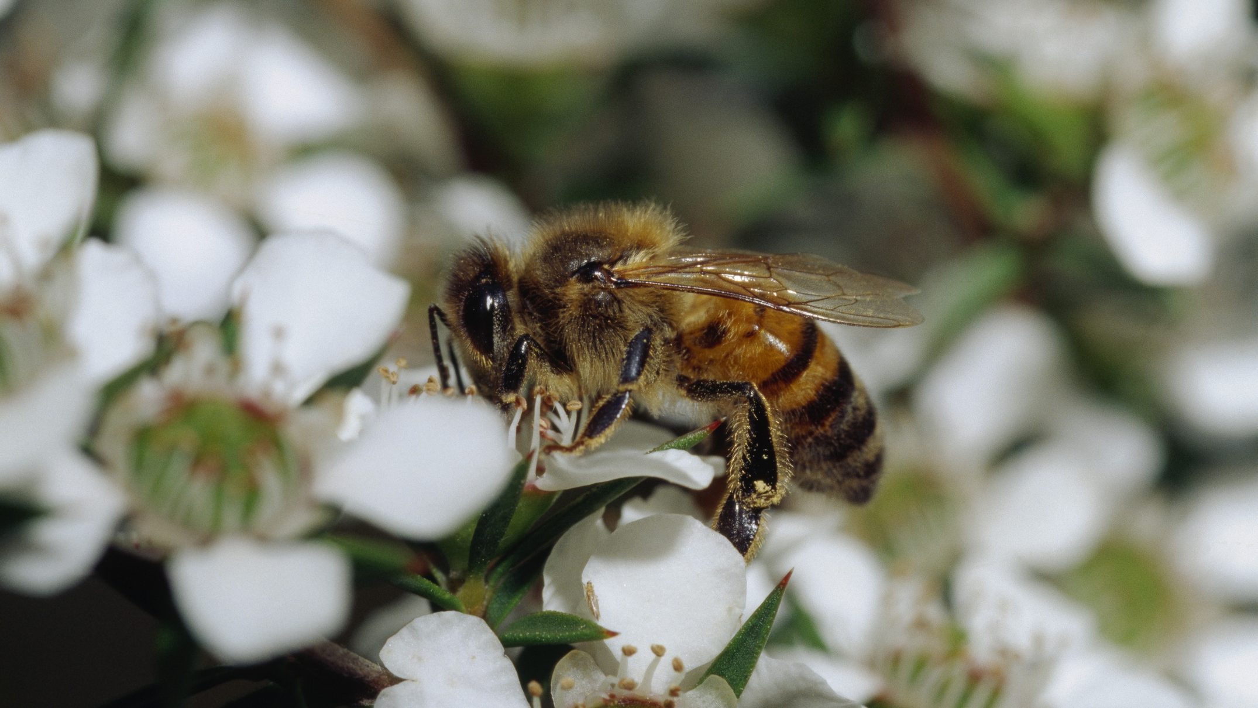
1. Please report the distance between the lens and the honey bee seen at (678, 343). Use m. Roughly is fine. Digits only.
0.06
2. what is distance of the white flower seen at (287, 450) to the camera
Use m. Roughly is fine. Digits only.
0.05
